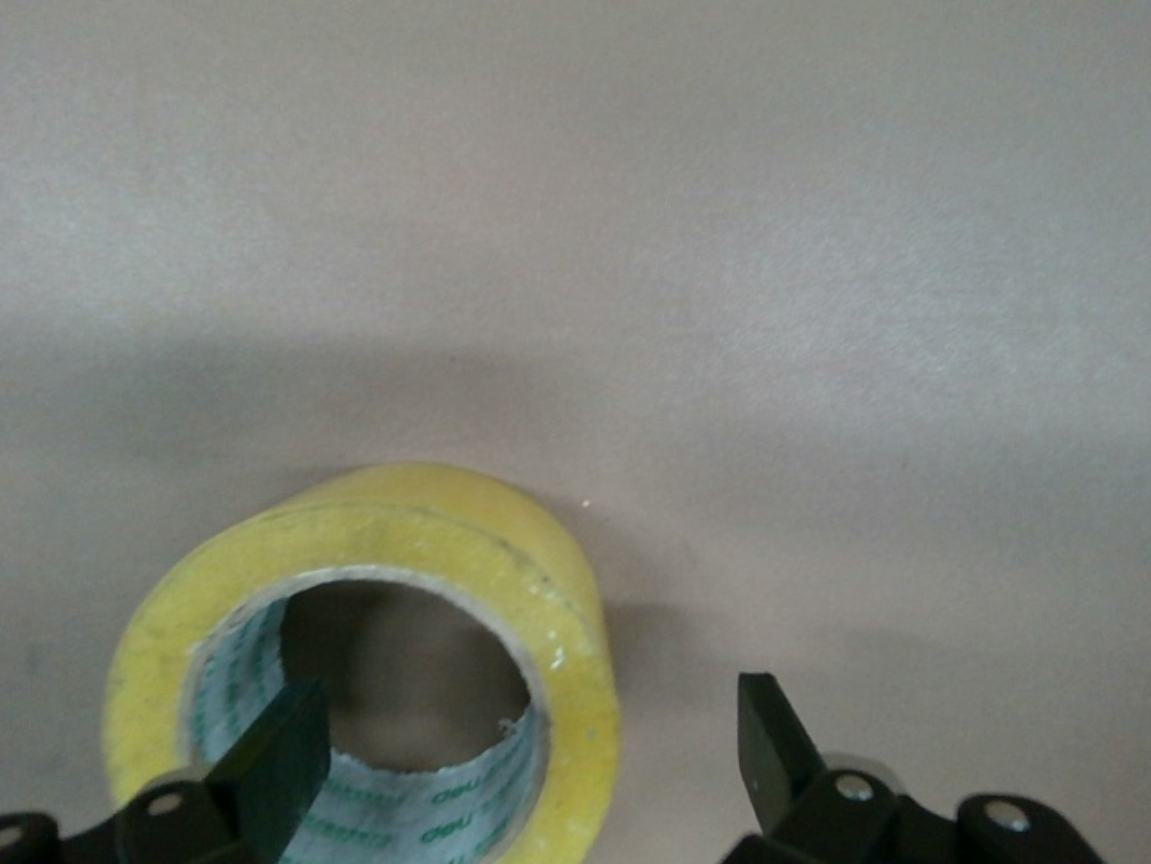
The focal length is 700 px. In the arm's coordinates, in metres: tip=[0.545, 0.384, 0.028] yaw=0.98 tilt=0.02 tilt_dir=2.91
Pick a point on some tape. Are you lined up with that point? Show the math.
Tape: at (450, 531)
Where the gripper would land: (533, 688)
Error right in the image ≈ -0.015 m
Error up in the image ≈ 0.042 m
Image right, in the arm's axes = (cos(yaw), sin(yaw)) = (cos(0.98), sin(0.98)) = (0.557, 0.830)
Image up, in the arm's axes = (-sin(yaw), cos(yaw)) = (-0.830, 0.557)
Move = error right × image right + error up × image up = -0.015 × (0.557, 0.830) + 0.042 × (-0.830, 0.557) = (-0.043, 0.011) m
New position = tip + move = (0.545, 0.384) + (-0.043, 0.011) = (0.502, 0.395) m
Length of the move = √((-0.043)² + 0.011²) = 0.044 m
Lined up (within 0.02 m)? 0.044 ≥ 0.02, so no
